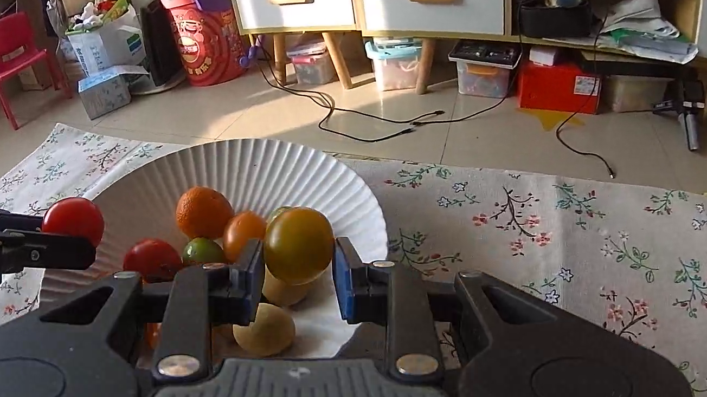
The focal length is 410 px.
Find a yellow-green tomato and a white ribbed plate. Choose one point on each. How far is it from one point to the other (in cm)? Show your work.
Yellow-green tomato: at (199, 251), depth ≈ 22.1 cm
White ribbed plate: at (262, 175), depth ≈ 27.7 cm
Offset across the image ≈ 5.2 cm
Depth offset = 27.7 - 22.1 = 5.6 cm
Total distance = √(offset across the image² + depth offset²) = √(5.2² + 5.6²) = 7.6 cm
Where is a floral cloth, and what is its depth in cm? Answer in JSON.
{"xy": [560, 246], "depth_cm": 19.7}
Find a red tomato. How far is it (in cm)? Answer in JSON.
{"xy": [72, 215], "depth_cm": 19.4}
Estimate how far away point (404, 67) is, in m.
1.060
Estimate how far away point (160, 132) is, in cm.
116.3
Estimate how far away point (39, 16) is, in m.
1.666
